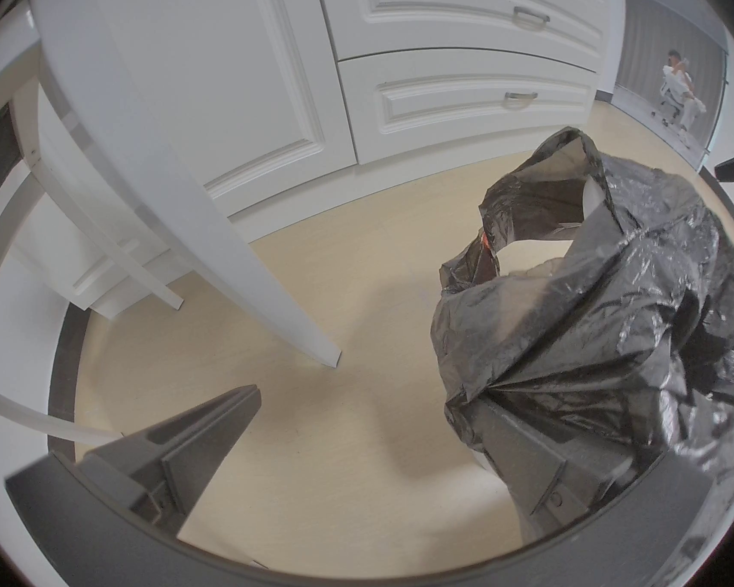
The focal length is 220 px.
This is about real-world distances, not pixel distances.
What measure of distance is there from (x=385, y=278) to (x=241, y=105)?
1.106ft

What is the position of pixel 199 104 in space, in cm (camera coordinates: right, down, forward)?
(-22.7, -25.6, 19.2)

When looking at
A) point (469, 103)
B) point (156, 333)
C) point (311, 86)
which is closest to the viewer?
point (311, 86)

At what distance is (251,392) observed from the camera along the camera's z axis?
3.35 inches

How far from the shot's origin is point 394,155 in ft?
1.24

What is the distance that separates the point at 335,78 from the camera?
0.24 meters

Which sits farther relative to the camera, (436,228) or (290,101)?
(436,228)

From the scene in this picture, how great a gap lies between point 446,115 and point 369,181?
20.3 centimetres

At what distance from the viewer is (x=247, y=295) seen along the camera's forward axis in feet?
0.39

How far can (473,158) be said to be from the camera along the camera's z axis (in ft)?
1.48

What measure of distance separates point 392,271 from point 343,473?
28.8 cm

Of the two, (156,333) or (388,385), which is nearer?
(388,385)

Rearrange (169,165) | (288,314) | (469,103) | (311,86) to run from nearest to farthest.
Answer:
1. (169,165)
2. (288,314)
3. (311,86)
4. (469,103)

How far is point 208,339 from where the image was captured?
13.34 inches

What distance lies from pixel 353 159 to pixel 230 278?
34.9 centimetres

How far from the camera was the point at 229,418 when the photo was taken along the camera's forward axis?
0.221 feet

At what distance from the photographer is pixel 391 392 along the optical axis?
0.26 metres

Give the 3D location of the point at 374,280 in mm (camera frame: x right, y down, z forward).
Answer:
(11, -20, 348)

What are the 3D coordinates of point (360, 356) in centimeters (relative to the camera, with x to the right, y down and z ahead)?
(-0.8, 8.4, 29.3)

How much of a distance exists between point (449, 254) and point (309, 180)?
0.28m

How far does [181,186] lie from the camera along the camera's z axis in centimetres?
6.7

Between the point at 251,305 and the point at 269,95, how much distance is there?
30.7 cm

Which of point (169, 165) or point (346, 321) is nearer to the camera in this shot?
point (169, 165)
